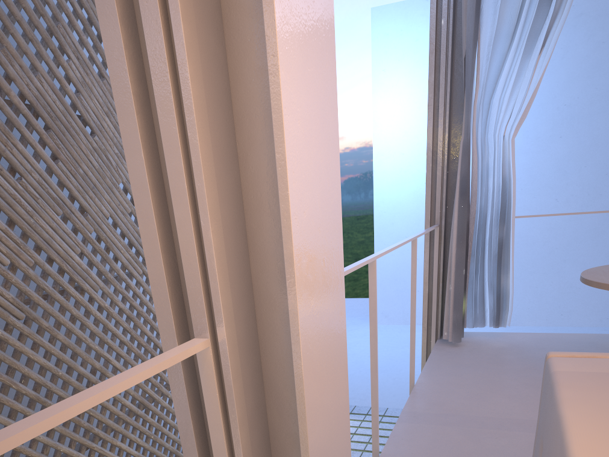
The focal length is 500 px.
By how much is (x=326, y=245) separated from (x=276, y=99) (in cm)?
15

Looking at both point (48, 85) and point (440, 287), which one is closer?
point (440, 287)

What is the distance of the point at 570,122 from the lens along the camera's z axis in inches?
303

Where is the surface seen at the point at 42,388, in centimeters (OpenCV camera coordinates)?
(-197, 112, 357)

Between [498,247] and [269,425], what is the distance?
1791 mm

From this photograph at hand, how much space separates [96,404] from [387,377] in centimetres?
588

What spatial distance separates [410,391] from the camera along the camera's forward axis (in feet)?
5.64

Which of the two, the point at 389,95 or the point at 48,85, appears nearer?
the point at 48,85

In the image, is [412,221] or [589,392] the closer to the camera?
[589,392]

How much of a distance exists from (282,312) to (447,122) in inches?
71.9

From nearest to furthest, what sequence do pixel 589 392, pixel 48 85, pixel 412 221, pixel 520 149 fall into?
pixel 589 392, pixel 48 85, pixel 520 149, pixel 412 221

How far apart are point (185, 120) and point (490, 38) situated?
195 centimetres

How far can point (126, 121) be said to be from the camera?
1.66ft

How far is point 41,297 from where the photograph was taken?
7.59 ft

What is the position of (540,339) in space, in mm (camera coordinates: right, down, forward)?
(1021, 446, 2130)

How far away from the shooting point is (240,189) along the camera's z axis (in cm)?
55

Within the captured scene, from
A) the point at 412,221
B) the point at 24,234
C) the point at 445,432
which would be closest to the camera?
the point at 445,432

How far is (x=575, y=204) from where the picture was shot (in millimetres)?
7664

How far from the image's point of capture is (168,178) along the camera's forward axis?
1.62ft

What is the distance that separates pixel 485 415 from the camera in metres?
1.36

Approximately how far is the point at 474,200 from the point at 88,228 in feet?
5.95

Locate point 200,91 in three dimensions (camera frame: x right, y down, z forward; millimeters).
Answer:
(-88, -106, 495)

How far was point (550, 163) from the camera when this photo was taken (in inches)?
306
